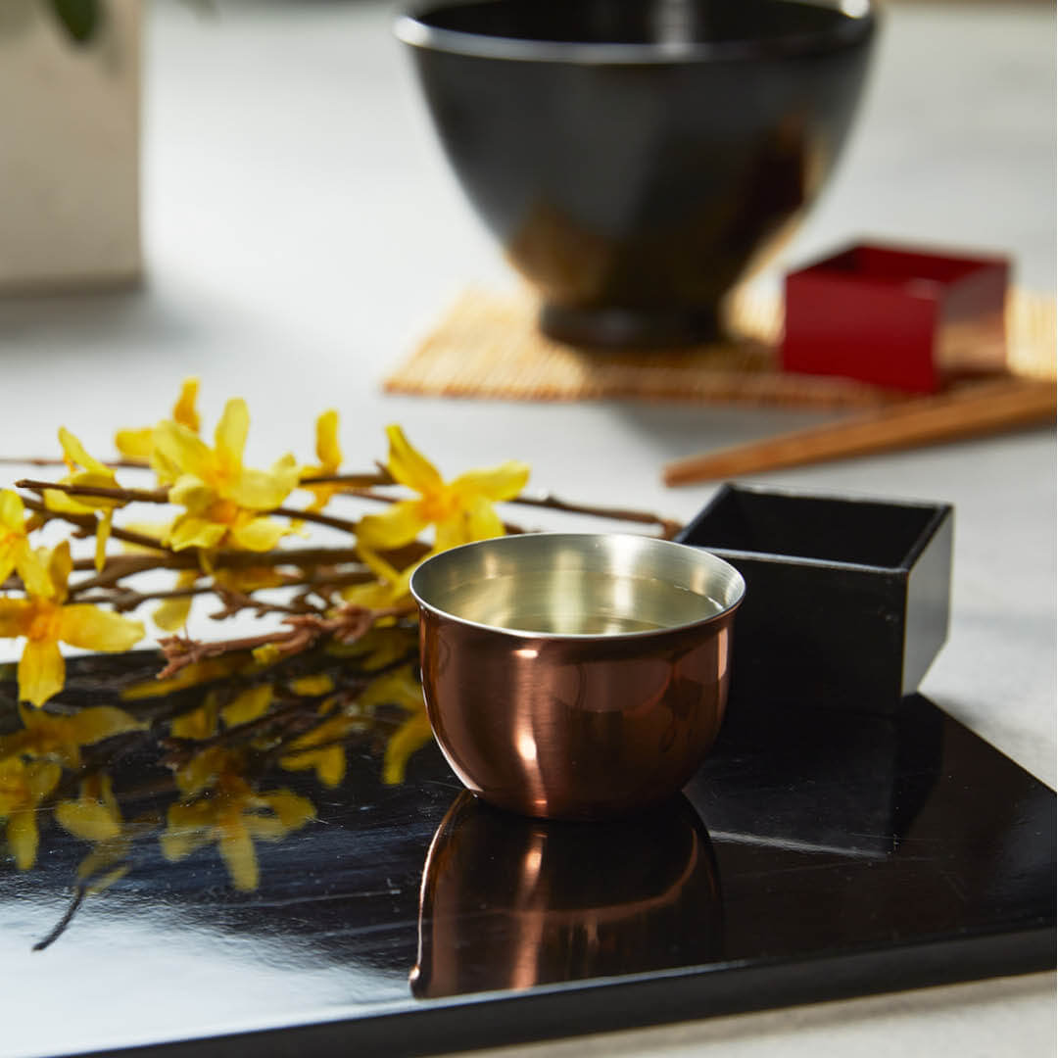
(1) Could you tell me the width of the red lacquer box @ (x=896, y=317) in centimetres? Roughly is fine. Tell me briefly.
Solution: The real-world width of the red lacquer box @ (x=896, y=317) is close to 5 cm.
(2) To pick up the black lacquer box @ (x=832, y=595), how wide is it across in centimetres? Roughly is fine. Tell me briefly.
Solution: From the image, the width of the black lacquer box @ (x=832, y=595) is estimated at 6 cm.
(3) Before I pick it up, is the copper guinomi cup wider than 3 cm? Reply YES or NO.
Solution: YES.
